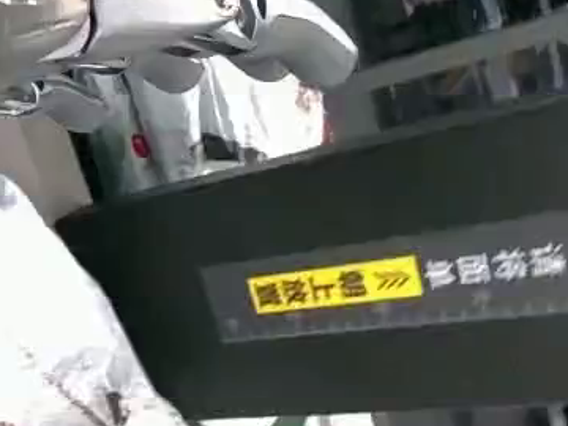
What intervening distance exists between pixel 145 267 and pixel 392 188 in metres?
0.15

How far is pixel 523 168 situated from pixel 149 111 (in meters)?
0.24

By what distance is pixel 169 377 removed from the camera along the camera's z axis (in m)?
0.40

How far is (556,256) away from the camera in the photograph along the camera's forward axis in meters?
0.32

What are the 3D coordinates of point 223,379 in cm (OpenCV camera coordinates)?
(-3.6, 9.8, 39.0)

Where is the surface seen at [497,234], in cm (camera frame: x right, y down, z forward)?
(9.6, 1.0, 32.4)

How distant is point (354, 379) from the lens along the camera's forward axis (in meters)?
0.36

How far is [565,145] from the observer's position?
306 millimetres

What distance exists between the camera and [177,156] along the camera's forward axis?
0.45 metres

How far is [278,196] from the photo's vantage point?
0.35 metres

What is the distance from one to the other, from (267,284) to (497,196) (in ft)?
0.40

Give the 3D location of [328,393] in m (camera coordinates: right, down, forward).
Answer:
(0.023, 0.099, 0.372)

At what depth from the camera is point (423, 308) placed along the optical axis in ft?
1.13

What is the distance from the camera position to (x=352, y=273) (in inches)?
13.75

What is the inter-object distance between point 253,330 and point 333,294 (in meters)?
0.05

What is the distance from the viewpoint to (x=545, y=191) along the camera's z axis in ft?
1.03
